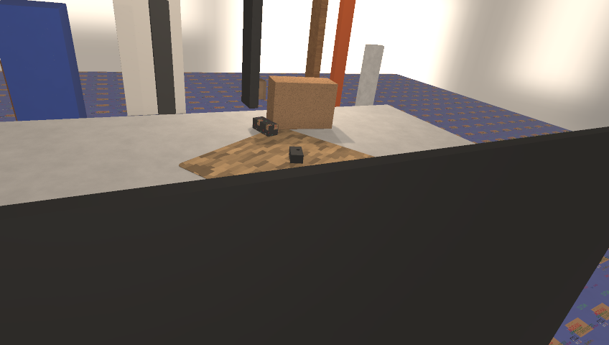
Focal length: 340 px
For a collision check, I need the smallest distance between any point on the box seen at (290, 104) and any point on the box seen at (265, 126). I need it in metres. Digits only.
0.015
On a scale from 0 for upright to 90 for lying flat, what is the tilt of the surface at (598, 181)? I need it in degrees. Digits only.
0
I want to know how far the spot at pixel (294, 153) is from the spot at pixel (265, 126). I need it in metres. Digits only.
0.212
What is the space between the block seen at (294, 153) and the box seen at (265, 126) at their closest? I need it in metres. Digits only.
0.143
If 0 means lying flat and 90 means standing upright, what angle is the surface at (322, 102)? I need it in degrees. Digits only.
90
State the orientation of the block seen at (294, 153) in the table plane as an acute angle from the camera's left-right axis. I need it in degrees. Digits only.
84
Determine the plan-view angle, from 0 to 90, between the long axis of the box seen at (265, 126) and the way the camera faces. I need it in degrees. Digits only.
43
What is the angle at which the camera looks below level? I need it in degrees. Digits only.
26
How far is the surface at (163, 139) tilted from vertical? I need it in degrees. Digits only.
90
